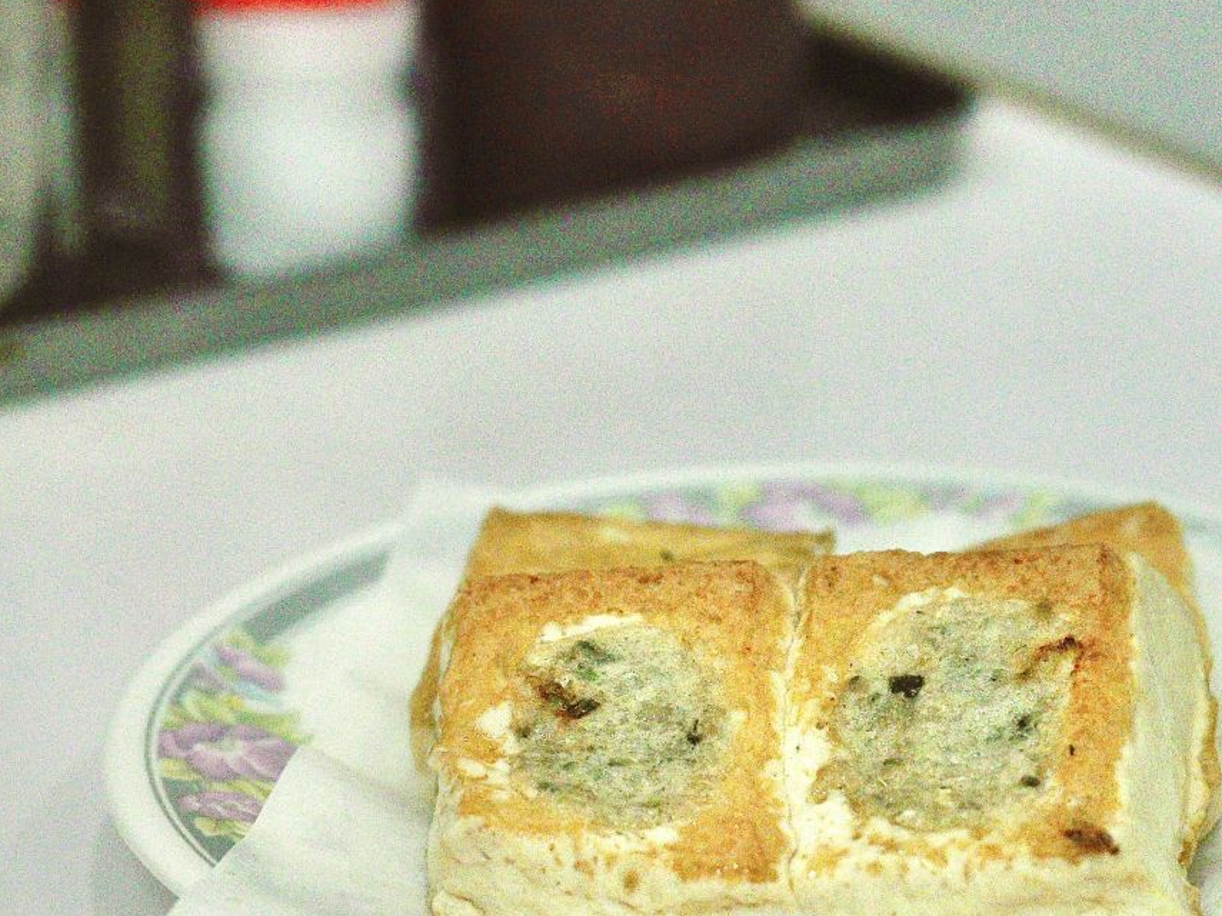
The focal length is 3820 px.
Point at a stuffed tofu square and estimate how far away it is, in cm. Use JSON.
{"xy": [999, 749], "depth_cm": 48.3}
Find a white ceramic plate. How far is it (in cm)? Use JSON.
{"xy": [255, 728], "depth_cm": 52.8}
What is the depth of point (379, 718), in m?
0.538
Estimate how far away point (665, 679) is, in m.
0.495
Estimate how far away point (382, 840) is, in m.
0.503
